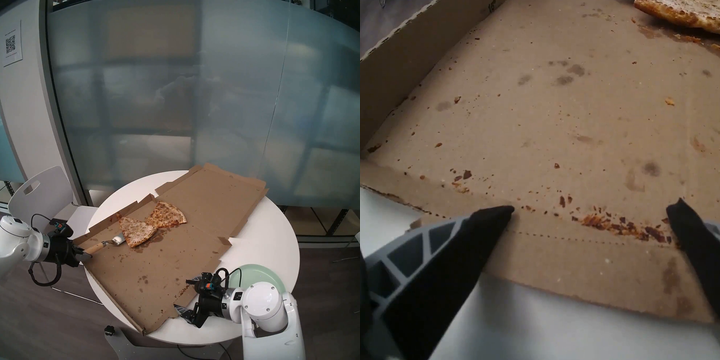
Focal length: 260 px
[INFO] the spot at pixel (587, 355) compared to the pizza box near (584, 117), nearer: the spot at pixel (587, 355)
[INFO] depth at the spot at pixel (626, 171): 14.6 cm
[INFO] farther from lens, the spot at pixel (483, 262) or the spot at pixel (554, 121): the spot at pixel (554, 121)
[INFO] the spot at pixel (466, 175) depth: 15.1 cm
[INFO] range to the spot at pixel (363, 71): 15.0 cm
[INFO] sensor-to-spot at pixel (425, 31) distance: 18.9 cm
